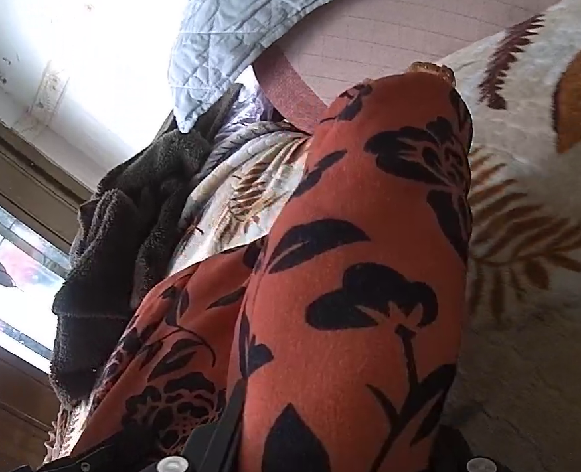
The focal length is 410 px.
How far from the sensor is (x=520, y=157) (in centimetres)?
26.2

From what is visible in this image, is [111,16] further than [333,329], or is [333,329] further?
[111,16]

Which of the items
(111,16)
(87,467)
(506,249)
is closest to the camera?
(87,467)

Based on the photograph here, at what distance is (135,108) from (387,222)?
115.6cm

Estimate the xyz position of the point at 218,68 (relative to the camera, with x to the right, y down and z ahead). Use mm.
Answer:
(-107, -248, 560)

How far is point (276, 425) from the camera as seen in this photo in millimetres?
80

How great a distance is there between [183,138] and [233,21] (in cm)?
28.1

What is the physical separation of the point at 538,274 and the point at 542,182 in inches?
2.87

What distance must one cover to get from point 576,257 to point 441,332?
153 mm

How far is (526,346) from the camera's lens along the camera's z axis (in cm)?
18.1

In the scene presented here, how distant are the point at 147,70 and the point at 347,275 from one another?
3.534 ft

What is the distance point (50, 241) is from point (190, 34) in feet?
2.950

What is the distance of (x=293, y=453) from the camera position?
7.5 centimetres

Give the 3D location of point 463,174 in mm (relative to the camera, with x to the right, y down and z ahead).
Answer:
(63, -24, 142)

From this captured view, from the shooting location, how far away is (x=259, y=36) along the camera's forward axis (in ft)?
1.688

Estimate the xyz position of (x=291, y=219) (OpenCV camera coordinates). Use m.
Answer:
(0.000, -0.005, 0.125)

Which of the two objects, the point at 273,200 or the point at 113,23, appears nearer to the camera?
the point at 273,200

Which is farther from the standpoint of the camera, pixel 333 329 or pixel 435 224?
pixel 435 224

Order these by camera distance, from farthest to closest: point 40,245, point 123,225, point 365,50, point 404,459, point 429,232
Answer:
point 40,245
point 123,225
point 365,50
point 429,232
point 404,459

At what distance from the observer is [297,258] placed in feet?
0.364

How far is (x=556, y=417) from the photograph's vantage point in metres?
0.146

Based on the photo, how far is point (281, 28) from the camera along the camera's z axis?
0.502 m

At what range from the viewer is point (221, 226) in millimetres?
578
